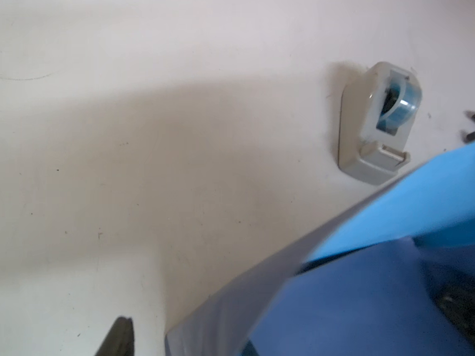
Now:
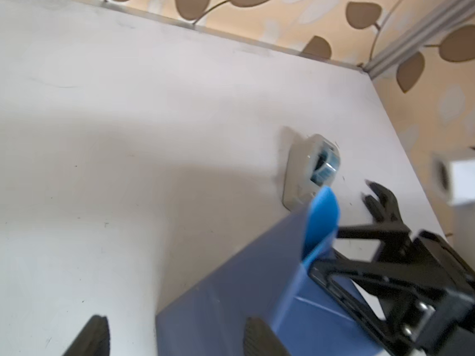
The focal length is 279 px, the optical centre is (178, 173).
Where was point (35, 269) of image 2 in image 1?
[18, 303]
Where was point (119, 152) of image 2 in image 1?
[109, 142]
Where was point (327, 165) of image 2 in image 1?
[401, 103]
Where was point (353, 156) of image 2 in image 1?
[442, 82]
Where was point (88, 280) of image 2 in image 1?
[83, 308]
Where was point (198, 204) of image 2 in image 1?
[217, 189]
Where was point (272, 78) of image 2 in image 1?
[308, 2]
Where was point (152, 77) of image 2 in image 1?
[143, 41]
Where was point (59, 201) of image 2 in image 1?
[41, 215]
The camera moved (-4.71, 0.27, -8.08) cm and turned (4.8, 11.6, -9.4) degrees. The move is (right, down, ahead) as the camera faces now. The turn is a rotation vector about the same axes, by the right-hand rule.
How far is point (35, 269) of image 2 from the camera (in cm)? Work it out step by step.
Same point in image 1: (18, 303)
Lens distortion: small, but non-square pixels can throw off triangulation
Depth ~ 26.0 cm
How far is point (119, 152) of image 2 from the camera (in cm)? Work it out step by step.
Same point in image 1: (109, 142)
Lens distortion: small
With the camera's turn undone = (109, 142) rotated by (-4.8, -11.6, 9.4) degrees = (51, 148)
Disparity in x = 51 - 119 = -68 px
Pixels from centre = 51 - 178 = -127 px
Depth = (focal length * move right - pixels from centre * move ahead) / disparity = (279 * (-4.71) - (-127) * (-8.08)) / (-68) = (-1314.09 - 1026.16) / (-68) = -2340.25 / (-68) = 34.4 cm
